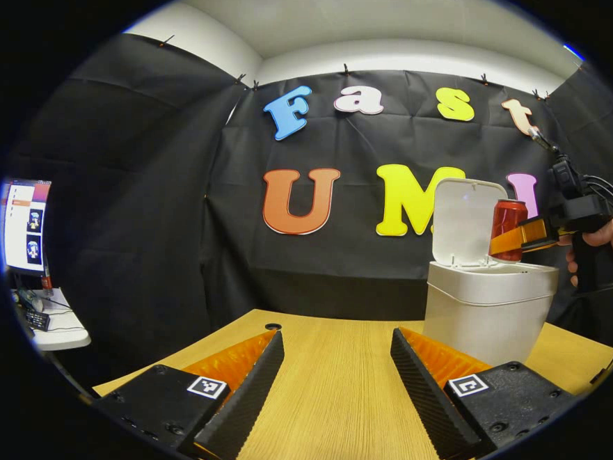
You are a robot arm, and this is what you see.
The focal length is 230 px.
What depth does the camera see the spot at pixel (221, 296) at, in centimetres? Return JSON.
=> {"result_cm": 82.4}
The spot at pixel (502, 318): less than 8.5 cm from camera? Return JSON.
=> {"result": false}
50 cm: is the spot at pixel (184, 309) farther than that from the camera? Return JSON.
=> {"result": true}
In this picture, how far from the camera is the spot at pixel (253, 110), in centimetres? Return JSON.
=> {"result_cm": 89.9}
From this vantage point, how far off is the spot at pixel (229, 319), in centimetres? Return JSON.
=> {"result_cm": 82.8}
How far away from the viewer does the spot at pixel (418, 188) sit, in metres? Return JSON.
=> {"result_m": 0.688}
